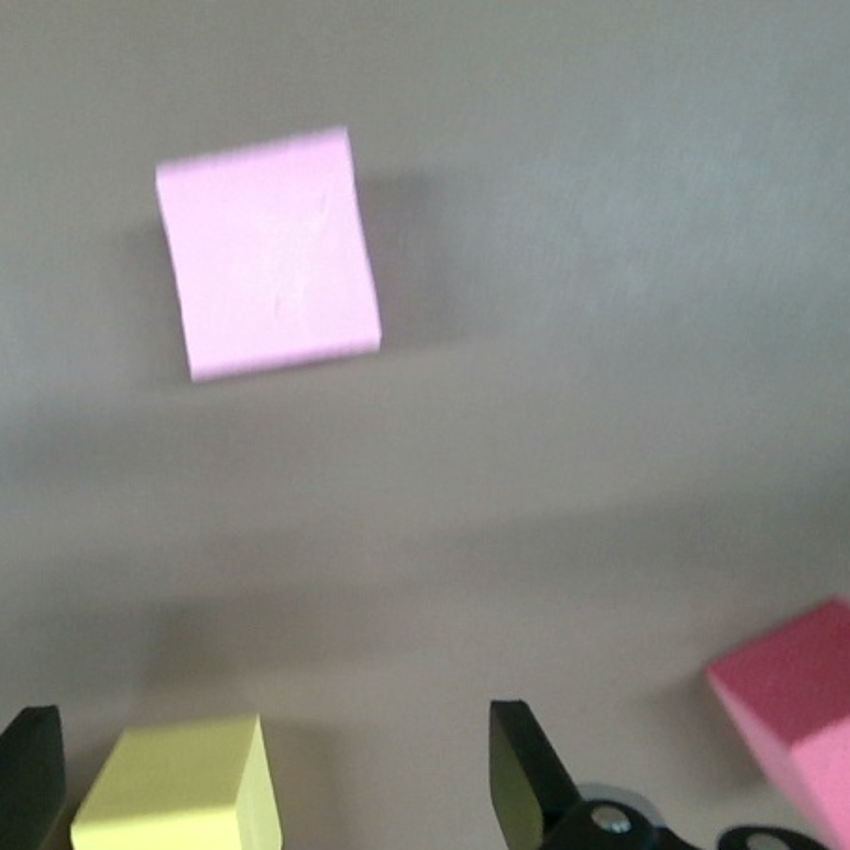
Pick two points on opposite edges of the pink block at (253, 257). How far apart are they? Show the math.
Physical span ≈ 5.7 cm
Edges: (175, 271), (361, 238)
Apparent span = √((361 - 175)² + (271 - 238)²) = 189 px
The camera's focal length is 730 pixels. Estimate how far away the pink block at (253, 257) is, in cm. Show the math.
Distance from the camera = focal length · physical span / apparent span = 730 · 5.7 / 189 = 22.0 cm
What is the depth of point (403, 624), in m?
0.295
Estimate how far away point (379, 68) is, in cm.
26.1
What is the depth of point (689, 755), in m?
0.300
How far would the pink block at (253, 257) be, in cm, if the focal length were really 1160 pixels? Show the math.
Distance from the camera = focal length · physical span / apparent span = 1160 · 5.7 / 189 = 35.0 cm
